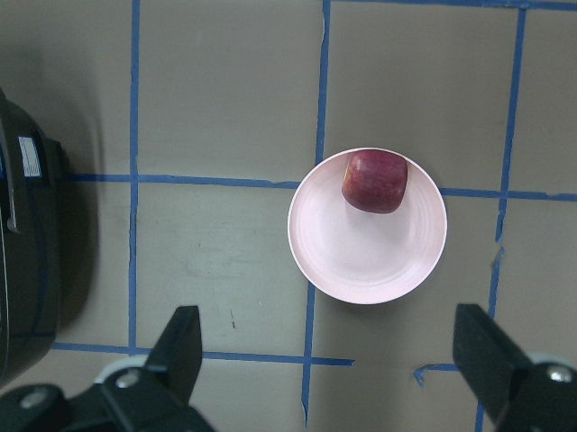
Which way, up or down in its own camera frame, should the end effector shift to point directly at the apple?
Up.
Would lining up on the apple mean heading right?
Yes.
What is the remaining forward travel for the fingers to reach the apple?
0.318m.
